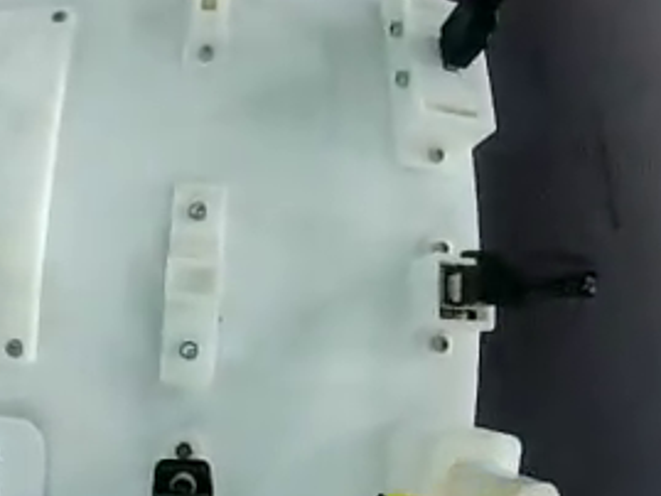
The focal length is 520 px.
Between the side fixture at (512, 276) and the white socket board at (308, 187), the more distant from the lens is the white socket board.
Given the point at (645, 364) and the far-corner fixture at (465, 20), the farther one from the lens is the point at (645, 364).
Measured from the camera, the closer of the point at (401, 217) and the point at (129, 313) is the point at (129, 313).
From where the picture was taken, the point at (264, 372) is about 14.8 centimeters away.
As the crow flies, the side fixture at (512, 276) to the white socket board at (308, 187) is 6.9 centimeters.
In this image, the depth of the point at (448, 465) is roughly 12.9 centimeters.
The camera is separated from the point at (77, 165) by 14.4 centimeters.
